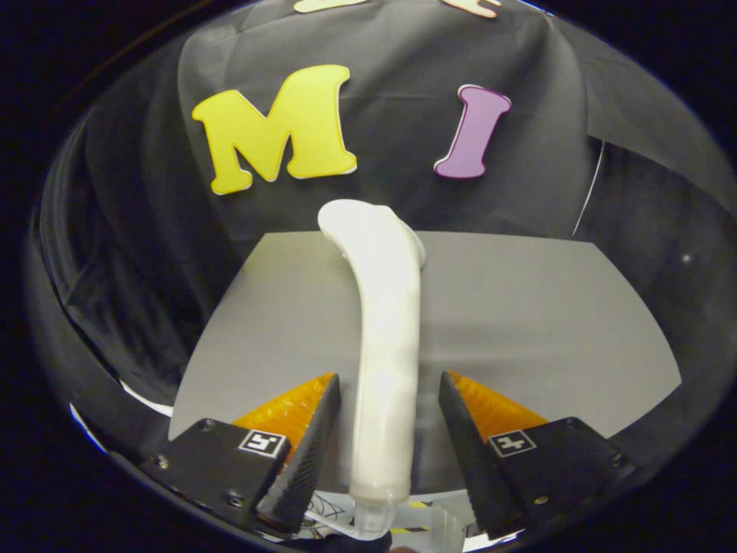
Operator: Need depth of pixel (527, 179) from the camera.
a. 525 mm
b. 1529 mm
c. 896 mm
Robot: a
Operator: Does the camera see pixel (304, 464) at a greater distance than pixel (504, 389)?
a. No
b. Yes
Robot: a
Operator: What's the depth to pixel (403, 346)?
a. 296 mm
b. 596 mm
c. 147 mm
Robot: c
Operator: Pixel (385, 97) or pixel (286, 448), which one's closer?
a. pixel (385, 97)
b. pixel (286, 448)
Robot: b
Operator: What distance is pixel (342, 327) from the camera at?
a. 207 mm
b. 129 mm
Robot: a
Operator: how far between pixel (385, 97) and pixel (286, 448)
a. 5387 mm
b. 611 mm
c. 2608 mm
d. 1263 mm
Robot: b
